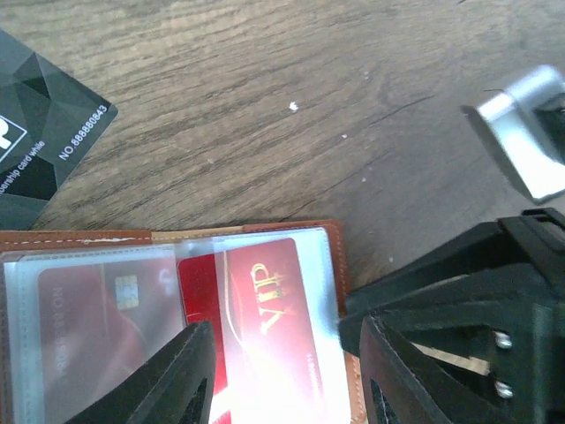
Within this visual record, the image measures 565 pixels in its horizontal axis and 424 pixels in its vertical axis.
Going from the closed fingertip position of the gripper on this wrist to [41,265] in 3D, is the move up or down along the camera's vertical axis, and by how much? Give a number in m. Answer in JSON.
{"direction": "up", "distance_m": 0.020}

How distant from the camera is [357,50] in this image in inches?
8.44

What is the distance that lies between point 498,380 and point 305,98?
0.156 meters

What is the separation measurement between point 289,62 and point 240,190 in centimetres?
7.9

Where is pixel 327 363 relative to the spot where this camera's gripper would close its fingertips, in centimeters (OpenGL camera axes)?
(1.8, -3.4, -6.6)

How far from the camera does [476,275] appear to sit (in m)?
0.127

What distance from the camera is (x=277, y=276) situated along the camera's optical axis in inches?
6.04

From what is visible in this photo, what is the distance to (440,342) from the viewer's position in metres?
0.162

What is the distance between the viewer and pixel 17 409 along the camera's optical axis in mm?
94

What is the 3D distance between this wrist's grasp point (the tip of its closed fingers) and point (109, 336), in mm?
59

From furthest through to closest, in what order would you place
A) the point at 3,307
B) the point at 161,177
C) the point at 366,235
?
1. the point at 366,235
2. the point at 161,177
3. the point at 3,307

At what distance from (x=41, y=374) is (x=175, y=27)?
0.147 meters

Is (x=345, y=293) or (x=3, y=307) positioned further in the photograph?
(x=345, y=293)

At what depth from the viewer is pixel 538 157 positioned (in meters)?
0.108

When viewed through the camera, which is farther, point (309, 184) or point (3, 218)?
point (309, 184)

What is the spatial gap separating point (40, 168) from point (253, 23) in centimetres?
12.4

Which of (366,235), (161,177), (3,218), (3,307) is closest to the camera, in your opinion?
(3,307)

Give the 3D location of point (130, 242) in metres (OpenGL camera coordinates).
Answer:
(-0.057, -0.010, -0.126)

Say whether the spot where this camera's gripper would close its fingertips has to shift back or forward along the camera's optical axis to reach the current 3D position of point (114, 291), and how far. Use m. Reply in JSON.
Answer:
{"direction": "forward", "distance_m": 0.019}

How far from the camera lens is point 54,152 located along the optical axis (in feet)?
0.424

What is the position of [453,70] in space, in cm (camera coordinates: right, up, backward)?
(12.7, 11.0, -26.1)

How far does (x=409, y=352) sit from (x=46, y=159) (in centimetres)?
13.7

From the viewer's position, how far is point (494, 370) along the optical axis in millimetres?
127

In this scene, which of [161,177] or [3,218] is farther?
[161,177]

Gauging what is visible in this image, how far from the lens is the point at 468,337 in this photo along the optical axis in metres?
0.162

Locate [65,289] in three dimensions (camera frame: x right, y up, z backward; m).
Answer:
(-0.067, -0.022, -0.104)

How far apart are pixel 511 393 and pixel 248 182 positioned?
0.439 feet
